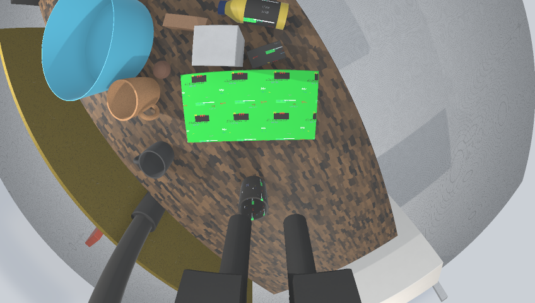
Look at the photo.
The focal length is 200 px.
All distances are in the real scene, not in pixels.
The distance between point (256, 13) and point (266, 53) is 0.08 metres.
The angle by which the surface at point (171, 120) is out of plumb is 90 degrees.
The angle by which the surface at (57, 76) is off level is 90 degrees.
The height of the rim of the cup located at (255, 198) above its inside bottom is 0.08 metres.
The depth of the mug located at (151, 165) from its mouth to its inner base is 0.06 metres.
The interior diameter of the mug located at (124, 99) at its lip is 0.07 metres.
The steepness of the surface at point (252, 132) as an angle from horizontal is 0 degrees.
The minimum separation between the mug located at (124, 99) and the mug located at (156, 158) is 0.07 metres.
